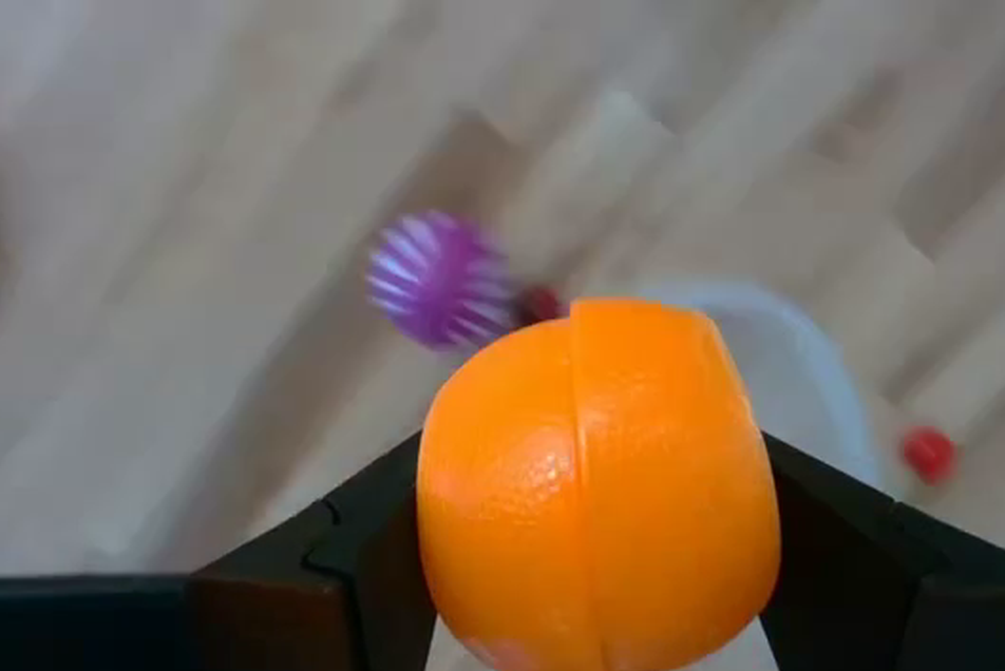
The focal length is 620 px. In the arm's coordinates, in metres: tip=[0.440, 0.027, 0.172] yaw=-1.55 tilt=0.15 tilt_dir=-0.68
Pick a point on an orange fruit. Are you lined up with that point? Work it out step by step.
Orange fruit: at (601, 523)
Going straight down, the gripper lands at: (601, 454)
Gap right in the image ≈ -0.008 m
Gap up in the image ≈ 0.008 m (measured in the arm's xy plane; from this camera angle, the point appears below the landing spot)
Image right, in the arm's axes = (cos(yaw), sin(yaw)) = (cos(-1.55), sin(-1.55)) = (0.021, -1.000)
Image up, in the arm's axes = (-sin(yaw), cos(yaw)) = (1.000, 0.021)
Move = gap right × image right + gap up × image up = -0.008 × (0.021, -1.000) + 0.008 × (1.000, 0.021) = (0.008, 0.008) m
New position = tip + move = (0.440, 0.027) + (0.008, 0.008) = (0.448, 0.035) m
Distance to move = √(0.008² + 0.008²) = 0.011 m
Lined up (within 0.02 m)? 0.011 < 0.02, so yes
